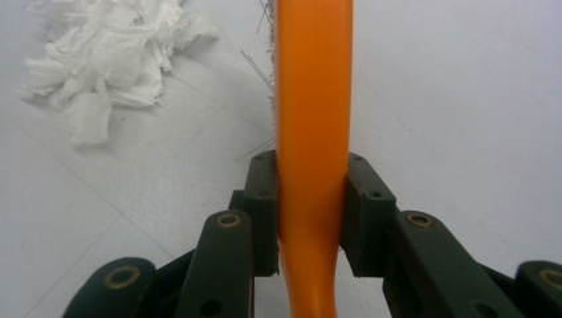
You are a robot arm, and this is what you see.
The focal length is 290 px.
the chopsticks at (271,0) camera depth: no chopsticks in view
